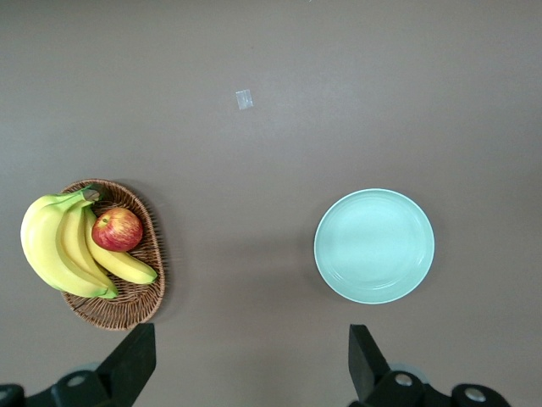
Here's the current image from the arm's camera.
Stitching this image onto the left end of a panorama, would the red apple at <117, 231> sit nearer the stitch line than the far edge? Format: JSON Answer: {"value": "no"}
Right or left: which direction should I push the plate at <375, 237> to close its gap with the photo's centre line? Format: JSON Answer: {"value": "left"}
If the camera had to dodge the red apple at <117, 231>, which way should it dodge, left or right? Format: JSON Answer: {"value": "right"}
